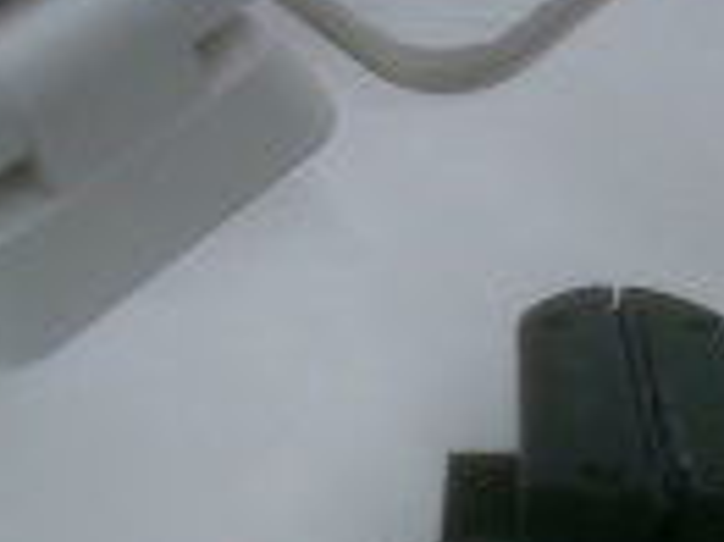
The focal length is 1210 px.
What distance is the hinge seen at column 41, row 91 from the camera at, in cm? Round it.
11

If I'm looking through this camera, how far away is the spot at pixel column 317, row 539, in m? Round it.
0.11

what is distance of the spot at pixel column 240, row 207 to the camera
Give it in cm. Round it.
13

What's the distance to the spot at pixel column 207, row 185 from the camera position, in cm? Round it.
13

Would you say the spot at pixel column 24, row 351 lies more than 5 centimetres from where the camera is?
Yes

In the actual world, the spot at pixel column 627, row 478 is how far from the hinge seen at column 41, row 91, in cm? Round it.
7

